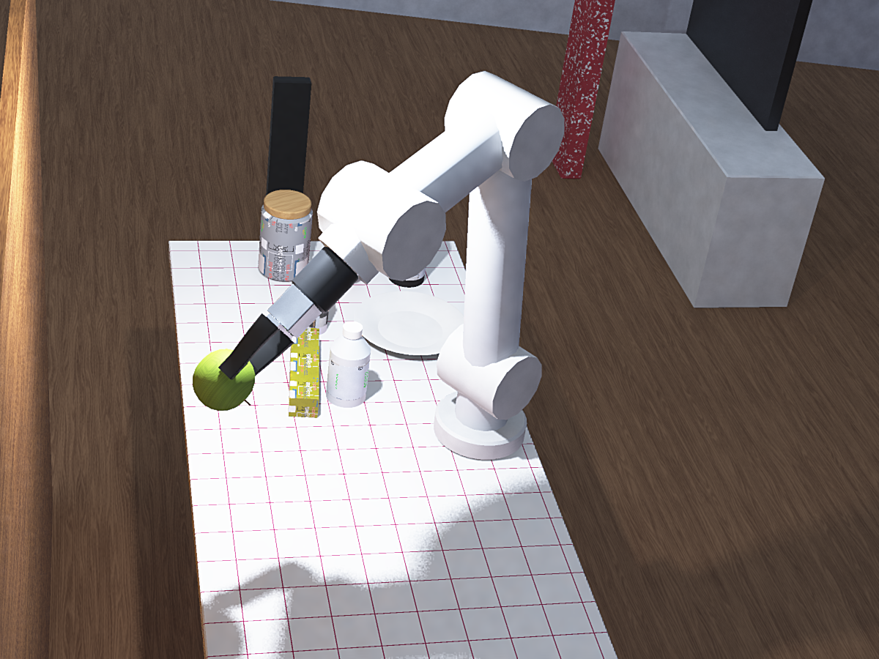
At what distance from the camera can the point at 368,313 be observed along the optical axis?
251.1 centimetres

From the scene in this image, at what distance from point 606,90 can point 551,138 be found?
3.099 m

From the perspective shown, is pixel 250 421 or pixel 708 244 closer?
pixel 250 421

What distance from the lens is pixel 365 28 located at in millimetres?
5165

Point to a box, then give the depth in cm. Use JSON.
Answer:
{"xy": [305, 375], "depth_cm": 229.8}

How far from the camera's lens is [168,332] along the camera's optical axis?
11.453 ft

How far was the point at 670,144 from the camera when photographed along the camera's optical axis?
13.130 ft

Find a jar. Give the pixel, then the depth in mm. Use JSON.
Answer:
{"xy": [285, 234], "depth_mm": 2524}

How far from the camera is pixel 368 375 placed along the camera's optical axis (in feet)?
7.567

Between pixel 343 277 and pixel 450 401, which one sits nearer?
pixel 343 277

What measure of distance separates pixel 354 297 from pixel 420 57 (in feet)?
8.504

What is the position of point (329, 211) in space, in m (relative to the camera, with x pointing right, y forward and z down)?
(-0.134, 1.801, -0.144)

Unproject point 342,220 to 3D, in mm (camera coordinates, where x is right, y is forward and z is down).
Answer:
(-118, 1789, -132)

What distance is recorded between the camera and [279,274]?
2.569 metres

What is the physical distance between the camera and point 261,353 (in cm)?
185.1

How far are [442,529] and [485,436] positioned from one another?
193mm

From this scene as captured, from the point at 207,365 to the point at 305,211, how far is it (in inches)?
31.19

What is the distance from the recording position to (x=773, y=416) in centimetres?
349.9

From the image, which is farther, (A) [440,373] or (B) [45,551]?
(B) [45,551]
